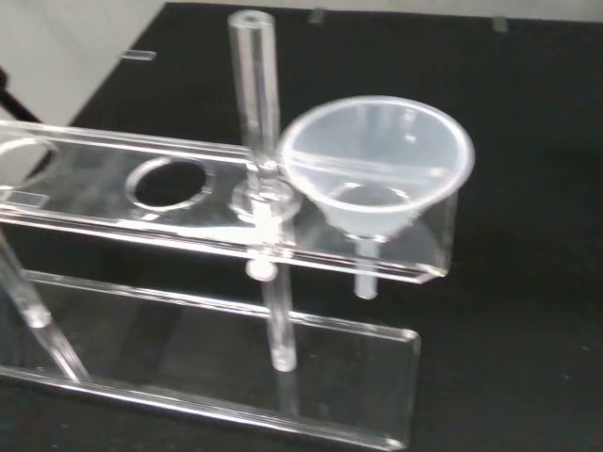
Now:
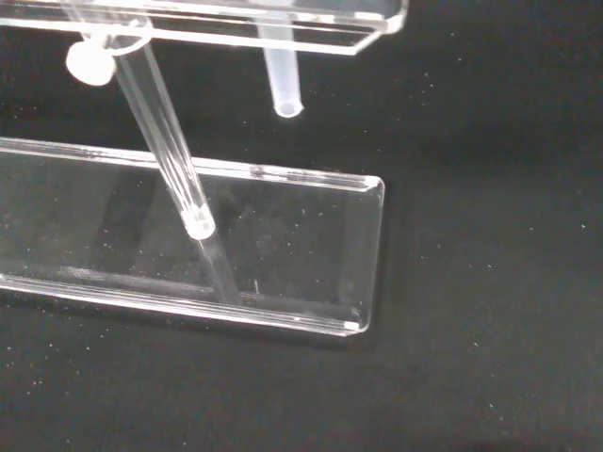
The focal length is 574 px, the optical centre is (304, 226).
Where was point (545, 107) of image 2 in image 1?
[539, 284]
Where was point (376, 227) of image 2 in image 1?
[412, 369]
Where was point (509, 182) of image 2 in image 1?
[511, 340]
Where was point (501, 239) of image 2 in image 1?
[506, 384]
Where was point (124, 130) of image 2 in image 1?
[226, 284]
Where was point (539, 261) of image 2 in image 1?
[534, 402]
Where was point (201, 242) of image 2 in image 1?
[282, 373]
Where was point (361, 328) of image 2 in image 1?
[401, 445]
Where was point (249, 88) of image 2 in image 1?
hidden
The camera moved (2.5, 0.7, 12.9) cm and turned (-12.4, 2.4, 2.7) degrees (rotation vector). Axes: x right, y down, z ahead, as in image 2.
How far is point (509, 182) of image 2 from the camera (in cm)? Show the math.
In image 1: (511, 340)
Lens distortion: small
Without the rotation = (511, 340) rotated by (12.4, -2.4, -2.7) degrees = (483, 205)
Shift in x = 483 - 509 = -26 px
Pixels from centre = 483 - 304 = 179 px
Depth = (focal length · move right - pixels from centre · move ahead) / shift = (574 · 2.5 - 179 · 12.9) / (-26) = (1435 - 2309.1) / (-26) = -874.1 / (-26) = 33.6 cm
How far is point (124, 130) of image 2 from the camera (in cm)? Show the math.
In image 1: (226, 284)
Lens distortion: small
Without the rotation = (226, 284) rotated by (12.4, -2.4, -2.7) degrees = (201, 164)
Shift in x = 201 - 124 = 77 px
Pixels from centre = 201 - 304 = -103 px
Depth = (focal length · move right - pixels from centre · move ahead) / shift = (574 · 2.5 - (-103) · 12.9) / 77 = (1435 - (-1328.7)) / 77 = 2763.7 / 77 = 35.9 cm
